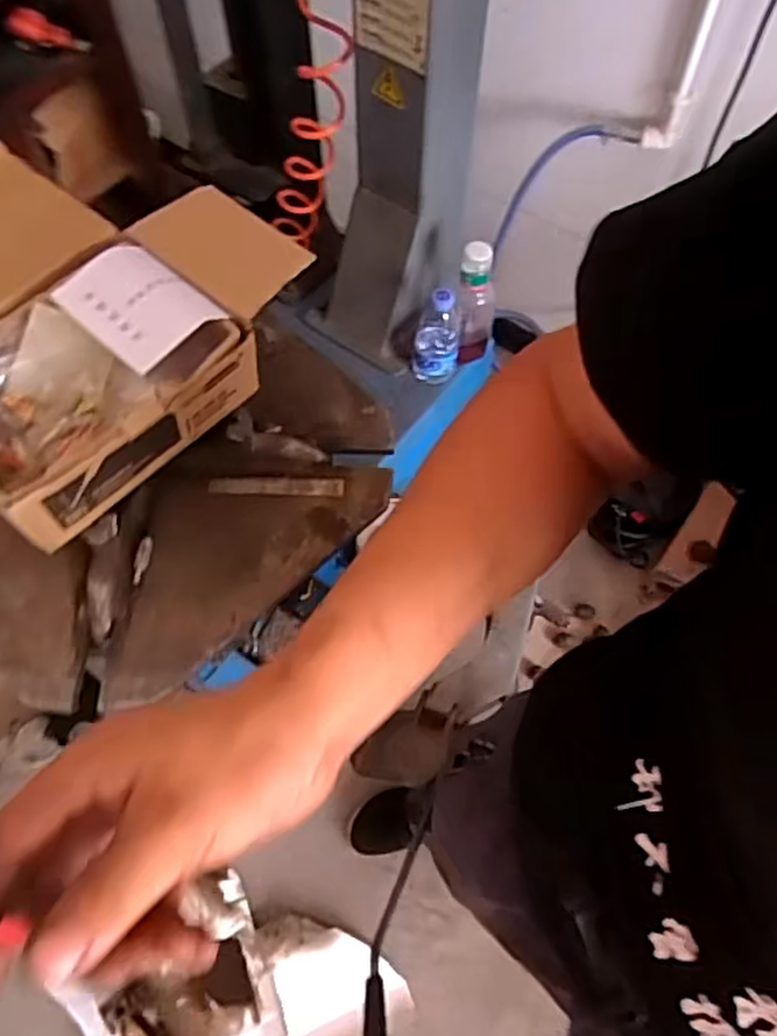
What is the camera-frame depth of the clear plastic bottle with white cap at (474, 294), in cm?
110.0
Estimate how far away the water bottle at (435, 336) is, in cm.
111.8
